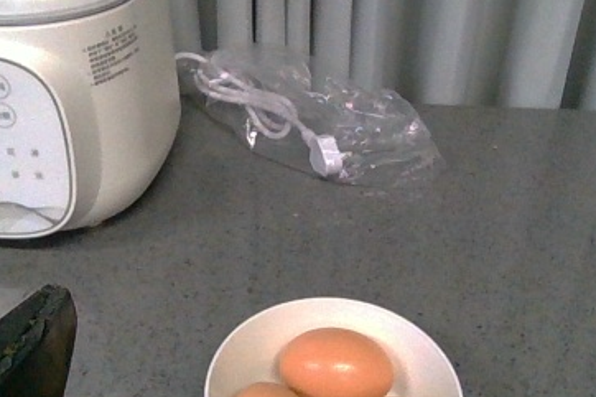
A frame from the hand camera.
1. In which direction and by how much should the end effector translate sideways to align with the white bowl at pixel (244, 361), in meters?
Something like 0.025 meters to the left.
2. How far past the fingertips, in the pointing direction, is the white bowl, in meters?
0.161 meters or so.
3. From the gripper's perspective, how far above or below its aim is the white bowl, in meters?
Target offset 0.185 meters down.
